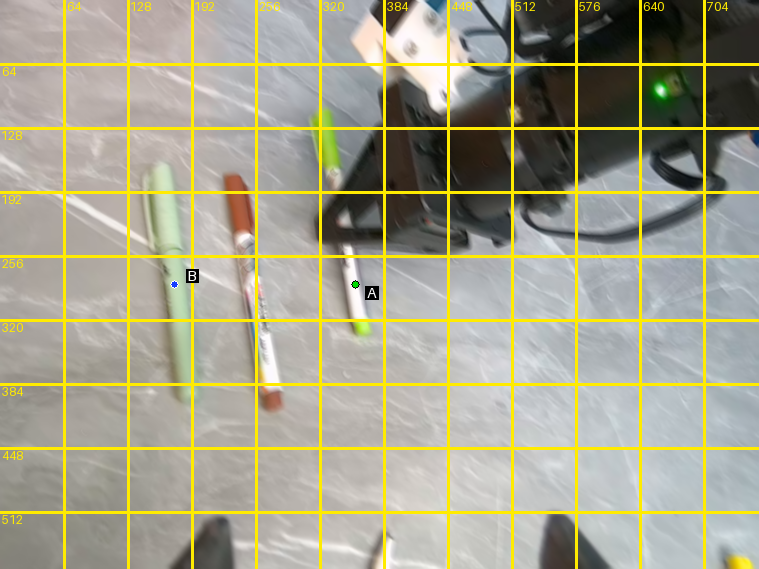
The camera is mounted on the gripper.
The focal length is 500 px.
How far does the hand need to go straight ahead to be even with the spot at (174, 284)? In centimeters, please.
16.9 cm from the fingertips.
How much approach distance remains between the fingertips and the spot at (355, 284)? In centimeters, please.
Around 20.2 cm to go.
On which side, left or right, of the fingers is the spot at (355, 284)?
Left, I think.
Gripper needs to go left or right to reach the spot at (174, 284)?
My answer: left.
